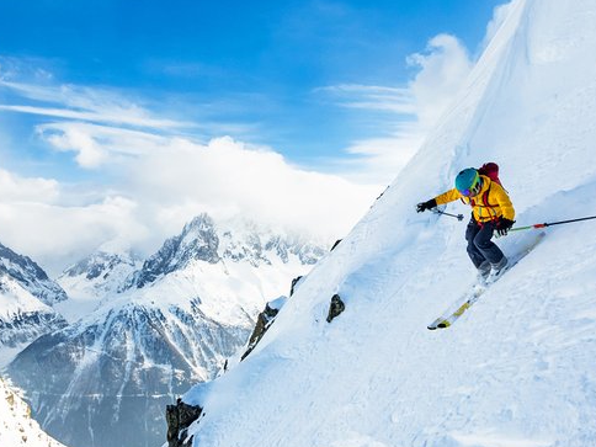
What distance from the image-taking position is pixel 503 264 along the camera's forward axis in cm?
1098

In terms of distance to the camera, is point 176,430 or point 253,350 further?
point 253,350

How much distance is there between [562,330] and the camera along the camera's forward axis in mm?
7218

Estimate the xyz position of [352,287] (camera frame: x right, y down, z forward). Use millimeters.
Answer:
(2165, 2558, 19702)

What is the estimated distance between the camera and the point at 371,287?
19.2m

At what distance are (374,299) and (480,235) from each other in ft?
25.2

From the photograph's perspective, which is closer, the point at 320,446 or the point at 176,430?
the point at 320,446

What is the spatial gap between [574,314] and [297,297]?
20.0 m

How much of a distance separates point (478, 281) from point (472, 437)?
522 cm

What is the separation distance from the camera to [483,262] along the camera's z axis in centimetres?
1136

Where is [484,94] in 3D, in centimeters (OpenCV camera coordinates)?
(885, -614, 2396)

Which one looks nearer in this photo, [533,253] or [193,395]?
[533,253]

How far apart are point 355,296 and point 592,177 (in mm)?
9974

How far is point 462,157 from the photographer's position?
21.9 m

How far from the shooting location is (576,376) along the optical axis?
6197mm

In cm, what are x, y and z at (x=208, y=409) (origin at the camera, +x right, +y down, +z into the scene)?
(-378, 786, 2060)

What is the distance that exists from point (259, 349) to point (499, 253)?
1564 centimetres

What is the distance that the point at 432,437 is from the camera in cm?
739

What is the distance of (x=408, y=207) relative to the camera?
22397 mm

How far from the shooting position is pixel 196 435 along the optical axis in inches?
734

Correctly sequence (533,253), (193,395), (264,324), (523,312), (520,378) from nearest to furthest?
(520,378), (523,312), (533,253), (193,395), (264,324)

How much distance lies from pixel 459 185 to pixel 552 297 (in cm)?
341

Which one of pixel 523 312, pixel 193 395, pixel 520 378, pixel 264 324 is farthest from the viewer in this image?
pixel 264 324
